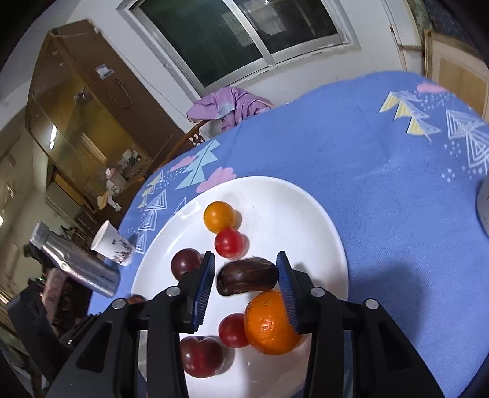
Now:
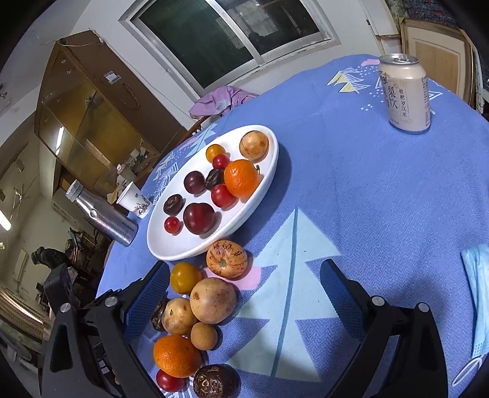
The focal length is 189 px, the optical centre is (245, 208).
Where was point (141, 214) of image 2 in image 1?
[122, 263]
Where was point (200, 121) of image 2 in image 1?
[199, 125]
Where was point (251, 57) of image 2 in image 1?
[260, 55]
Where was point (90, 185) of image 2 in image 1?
[80, 185]
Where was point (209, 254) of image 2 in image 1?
out of view
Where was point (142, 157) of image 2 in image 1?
[135, 160]
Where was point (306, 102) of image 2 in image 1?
[358, 138]
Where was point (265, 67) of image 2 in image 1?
[274, 68]
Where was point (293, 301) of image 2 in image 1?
out of view
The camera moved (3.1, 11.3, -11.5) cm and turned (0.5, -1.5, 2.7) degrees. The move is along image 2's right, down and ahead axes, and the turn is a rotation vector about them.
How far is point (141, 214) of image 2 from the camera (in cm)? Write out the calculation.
In image 1: (122, 263)
Lens distortion: too large to triangulate
Depth ≈ 44.3 cm
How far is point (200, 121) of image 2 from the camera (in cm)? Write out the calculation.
In image 1: (199, 125)
Lens distortion: too large to triangulate
Depth ≈ 112.4 cm
